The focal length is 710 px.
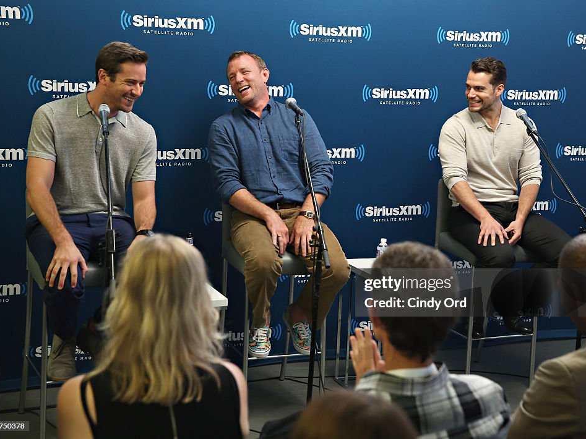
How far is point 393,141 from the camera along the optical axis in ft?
13.0

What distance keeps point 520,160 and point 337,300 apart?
1.25 metres

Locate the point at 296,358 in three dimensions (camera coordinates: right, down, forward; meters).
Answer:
(0.02, 0.76, 3.92)

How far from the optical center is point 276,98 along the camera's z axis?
3719 millimetres

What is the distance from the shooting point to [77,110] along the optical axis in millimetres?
3092

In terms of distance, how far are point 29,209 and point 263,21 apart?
1479 millimetres

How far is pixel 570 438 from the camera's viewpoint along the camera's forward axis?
1537 millimetres

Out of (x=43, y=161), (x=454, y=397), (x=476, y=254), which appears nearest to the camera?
(x=454, y=397)

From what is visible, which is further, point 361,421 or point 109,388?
point 109,388

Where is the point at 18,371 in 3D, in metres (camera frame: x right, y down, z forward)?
(-1.34, 0.75, 3.48)

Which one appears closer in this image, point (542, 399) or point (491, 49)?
point (542, 399)

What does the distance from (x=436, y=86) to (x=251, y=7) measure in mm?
1130

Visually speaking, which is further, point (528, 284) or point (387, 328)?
point (528, 284)

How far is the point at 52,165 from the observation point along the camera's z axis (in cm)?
301

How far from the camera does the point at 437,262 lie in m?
1.72

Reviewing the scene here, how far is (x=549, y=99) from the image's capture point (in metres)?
4.18

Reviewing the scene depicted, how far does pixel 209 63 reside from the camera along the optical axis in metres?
3.55

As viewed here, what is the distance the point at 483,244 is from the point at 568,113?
1.25 metres

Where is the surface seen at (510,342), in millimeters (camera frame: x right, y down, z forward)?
(1325, 747, 4335)

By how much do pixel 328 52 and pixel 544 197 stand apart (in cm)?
160

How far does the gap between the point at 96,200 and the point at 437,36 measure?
6.75 ft

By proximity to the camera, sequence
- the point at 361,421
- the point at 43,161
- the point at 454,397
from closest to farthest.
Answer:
the point at 361,421
the point at 454,397
the point at 43,161

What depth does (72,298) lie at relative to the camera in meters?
2.77
